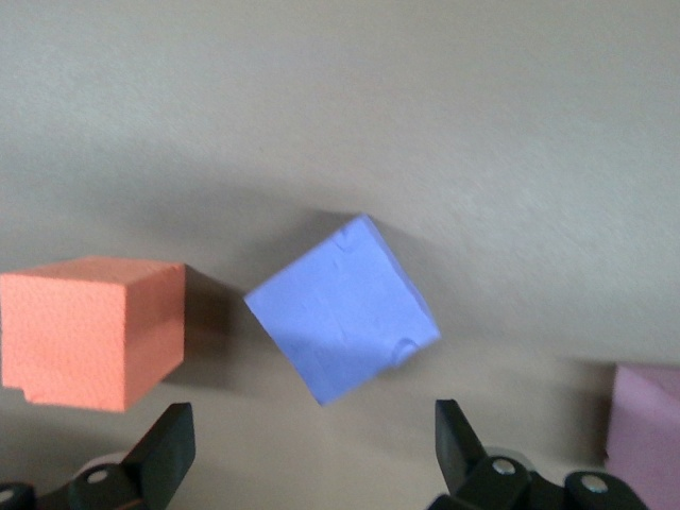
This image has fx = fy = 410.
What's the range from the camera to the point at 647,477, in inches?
7.8 inches
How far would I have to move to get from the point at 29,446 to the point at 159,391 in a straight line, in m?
0.097 metres
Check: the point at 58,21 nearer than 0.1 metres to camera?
No
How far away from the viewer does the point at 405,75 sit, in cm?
21.4 centimetres
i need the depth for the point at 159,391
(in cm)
24.7 centimetres
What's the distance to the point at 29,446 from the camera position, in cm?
25.8 centimetres
